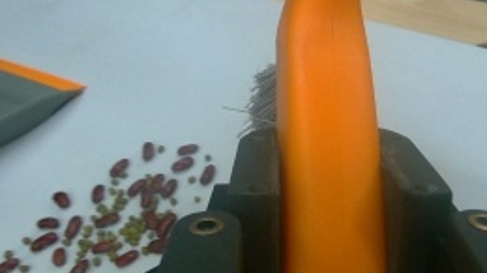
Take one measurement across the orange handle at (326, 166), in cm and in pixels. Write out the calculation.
Physical span ~ 1.9 cm
Edges: (281, 166), (379, 166)
Span in pixels = 379 - 281 = 98 px
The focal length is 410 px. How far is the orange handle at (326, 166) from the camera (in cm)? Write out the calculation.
Depth = focal length * physical span / span in pixels = 410 * 1.9 / 98 = 7.9 cm
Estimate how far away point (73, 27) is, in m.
0.421
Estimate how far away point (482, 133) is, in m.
0.279
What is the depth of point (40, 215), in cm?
27.4
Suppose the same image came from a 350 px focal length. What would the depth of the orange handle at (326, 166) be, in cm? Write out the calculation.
Depth = focal length * physical span / span in pixels = 350 * 1.9 / 98 = 6.8 cm
